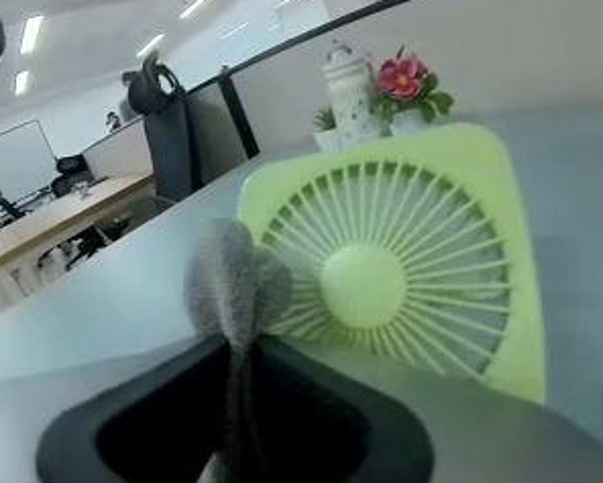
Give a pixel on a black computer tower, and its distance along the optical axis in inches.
This photo doesn't show any black computer tower.

Taking depth into account, what's the distance between the surface at x=178, y=290 and the surface at x=145, y=198? A rough figure will do. Reply in plain English.
It comes to 38 inches.

